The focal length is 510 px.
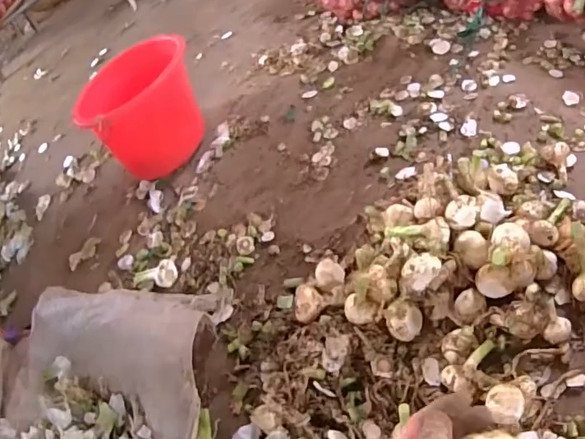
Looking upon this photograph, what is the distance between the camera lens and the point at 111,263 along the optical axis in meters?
1.169

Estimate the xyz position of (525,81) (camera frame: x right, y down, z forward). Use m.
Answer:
(0.525, -0.350, 1.096)

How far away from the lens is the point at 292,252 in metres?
0.980

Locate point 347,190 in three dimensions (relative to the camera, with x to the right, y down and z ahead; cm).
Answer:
(11.1, -5.8, 103.6)

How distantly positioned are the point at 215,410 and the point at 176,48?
0.789 meters

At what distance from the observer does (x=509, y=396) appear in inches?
23.39

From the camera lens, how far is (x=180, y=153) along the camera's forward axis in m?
1.243

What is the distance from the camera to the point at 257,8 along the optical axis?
172.8 cm

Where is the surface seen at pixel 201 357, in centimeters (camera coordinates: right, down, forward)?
(-17.9, 24.0, 91.2)

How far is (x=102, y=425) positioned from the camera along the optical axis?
2.809ft

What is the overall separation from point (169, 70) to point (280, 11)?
0.696m

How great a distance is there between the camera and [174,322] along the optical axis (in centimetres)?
84.8

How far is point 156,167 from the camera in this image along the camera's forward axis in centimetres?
123.7

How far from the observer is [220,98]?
4.605 feet
